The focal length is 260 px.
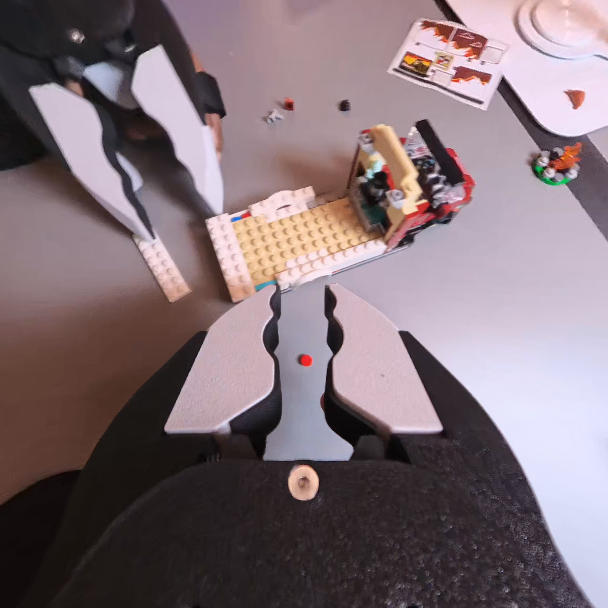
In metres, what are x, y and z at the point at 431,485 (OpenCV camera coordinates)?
(0.025, 0.035, 0.049)

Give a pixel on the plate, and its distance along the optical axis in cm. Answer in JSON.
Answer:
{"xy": [163, 266], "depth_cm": 19.4}

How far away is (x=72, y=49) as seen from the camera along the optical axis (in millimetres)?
133

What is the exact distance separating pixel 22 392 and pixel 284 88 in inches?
12.57

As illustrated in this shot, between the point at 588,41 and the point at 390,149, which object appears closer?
the point at 390,149

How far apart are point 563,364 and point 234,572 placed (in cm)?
24.5

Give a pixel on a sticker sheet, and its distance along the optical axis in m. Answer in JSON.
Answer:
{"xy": [447, 62], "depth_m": 0.245}

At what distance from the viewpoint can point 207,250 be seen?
0.20m

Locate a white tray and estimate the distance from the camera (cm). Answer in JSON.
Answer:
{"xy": [559, 98], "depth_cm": 23.4}

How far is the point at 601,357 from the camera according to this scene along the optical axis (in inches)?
7.30

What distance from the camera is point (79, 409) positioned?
171 mm

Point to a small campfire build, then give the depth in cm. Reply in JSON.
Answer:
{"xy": [556, 164], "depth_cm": 21.1}

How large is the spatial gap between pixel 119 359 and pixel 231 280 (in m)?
0.10

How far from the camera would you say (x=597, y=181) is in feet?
0.72

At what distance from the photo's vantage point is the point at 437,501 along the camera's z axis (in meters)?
0.05

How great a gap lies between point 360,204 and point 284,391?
0.458 ft

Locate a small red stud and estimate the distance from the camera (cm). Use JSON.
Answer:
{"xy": [305, 359], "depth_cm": 17.7}

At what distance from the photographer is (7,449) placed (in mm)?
165

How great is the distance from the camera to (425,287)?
19.6 centimetres

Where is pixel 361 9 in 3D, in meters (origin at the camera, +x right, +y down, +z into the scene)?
(0.059, -0.302, 0.262)

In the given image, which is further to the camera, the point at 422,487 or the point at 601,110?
the point at 601,110

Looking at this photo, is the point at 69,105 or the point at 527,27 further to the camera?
the point at 527,27
